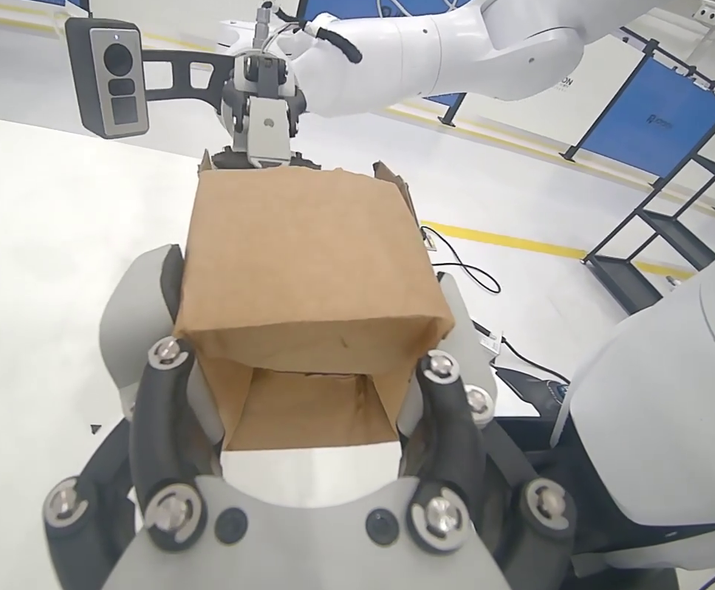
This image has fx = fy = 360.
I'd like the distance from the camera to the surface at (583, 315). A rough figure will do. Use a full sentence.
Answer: The surface at (583, 315) appears at a camera distance of 181 cm.
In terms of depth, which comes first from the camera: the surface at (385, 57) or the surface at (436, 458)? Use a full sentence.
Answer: When the surface at (385, 57) and the surface at (436, 458) are compared by distance to the camera, the closer is the surface at (436, 458).
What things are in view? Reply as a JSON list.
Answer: ["brown box", "gripper", "white robot arms", "camera-like device", "black cables", "dark steps", "blue panels", "yellow floor line"]
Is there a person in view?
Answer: No, there is no person in view.
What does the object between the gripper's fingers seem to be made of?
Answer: Cardboard or thick brown paper
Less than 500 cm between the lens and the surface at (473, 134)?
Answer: Yes
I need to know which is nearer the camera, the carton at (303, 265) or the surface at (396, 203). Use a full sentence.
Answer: Depth-wise, of the carton at (303, 265) and the surface at (396, 203), the nearer is the carton at (303, 265).
